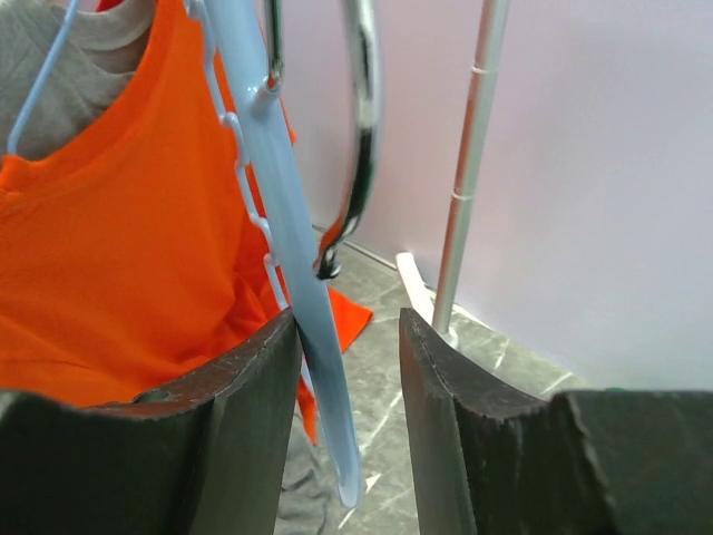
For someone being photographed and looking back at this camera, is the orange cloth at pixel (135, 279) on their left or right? right
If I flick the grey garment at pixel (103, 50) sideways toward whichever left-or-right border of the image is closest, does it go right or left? left
